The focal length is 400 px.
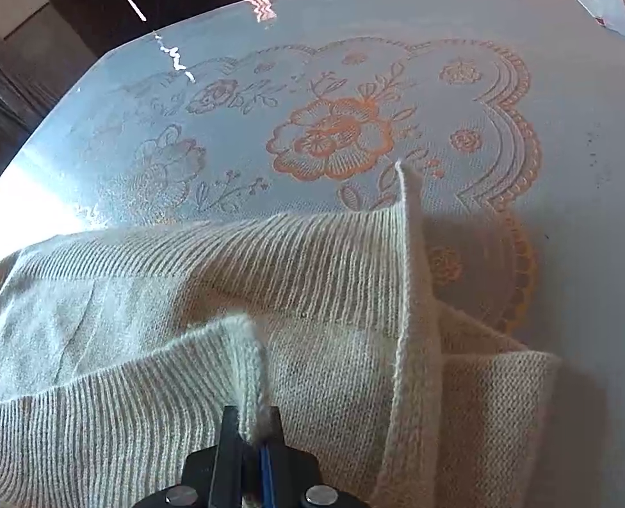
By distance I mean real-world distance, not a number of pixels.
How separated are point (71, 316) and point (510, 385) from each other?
23.7cm

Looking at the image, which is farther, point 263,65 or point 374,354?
point 263,65

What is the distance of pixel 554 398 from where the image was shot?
0.429ft

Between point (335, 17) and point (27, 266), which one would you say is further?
point (335, 17)

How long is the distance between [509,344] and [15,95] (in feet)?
9.08

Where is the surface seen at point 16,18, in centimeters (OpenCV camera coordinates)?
(-186.0, -174.5, 175.8)

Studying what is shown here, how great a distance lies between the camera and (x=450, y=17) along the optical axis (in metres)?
0.31

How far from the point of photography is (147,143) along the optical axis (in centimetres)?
34.0

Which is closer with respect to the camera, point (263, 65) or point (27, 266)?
point (27, 266)

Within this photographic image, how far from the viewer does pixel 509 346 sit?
0.15 meters

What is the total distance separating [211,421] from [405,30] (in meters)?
0.35

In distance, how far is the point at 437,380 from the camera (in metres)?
0.13

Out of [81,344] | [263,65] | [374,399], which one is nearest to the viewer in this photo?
[374,399]

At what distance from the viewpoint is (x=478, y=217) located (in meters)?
0.19

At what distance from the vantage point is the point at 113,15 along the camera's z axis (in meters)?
2.50

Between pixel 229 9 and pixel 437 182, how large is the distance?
0.49 metres

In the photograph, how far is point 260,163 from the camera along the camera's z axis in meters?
0.26

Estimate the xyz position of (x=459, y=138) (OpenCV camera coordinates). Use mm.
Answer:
(91, -72, 222)

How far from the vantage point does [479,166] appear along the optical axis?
0.21m

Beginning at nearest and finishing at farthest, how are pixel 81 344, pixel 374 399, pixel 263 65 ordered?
pixel 374 399 → pixel 81 344 → pixel 263 65

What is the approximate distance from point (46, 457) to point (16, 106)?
2.64m

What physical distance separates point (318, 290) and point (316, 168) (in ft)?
0.33

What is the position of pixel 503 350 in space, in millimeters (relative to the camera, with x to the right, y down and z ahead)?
(80, 36, 145)
